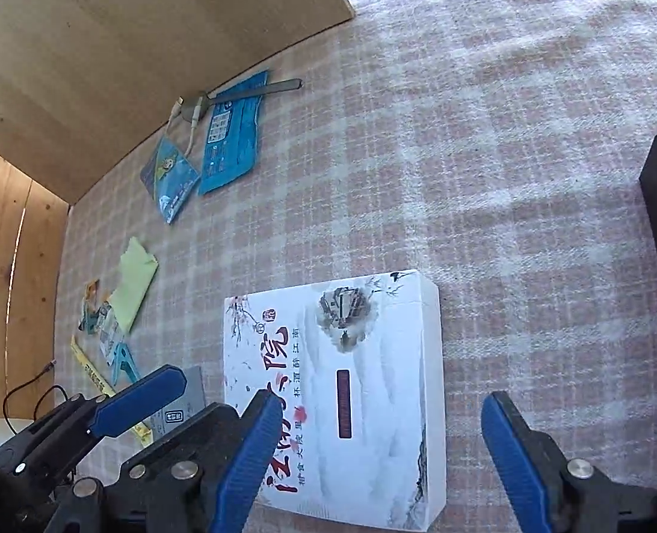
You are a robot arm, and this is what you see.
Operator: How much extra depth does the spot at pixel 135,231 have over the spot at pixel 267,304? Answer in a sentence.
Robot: Depth difference is 17.4 cm.
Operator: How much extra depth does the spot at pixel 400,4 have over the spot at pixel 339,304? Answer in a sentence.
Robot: Depth difference is 8.6 cm.
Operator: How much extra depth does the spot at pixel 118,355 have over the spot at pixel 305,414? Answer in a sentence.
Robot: Depth difference is 15.5 cm.
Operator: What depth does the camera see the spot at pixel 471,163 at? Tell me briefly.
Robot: Close to 19.5 cm.
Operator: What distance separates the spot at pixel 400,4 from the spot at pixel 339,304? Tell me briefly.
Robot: Looks like 26.8 cm.
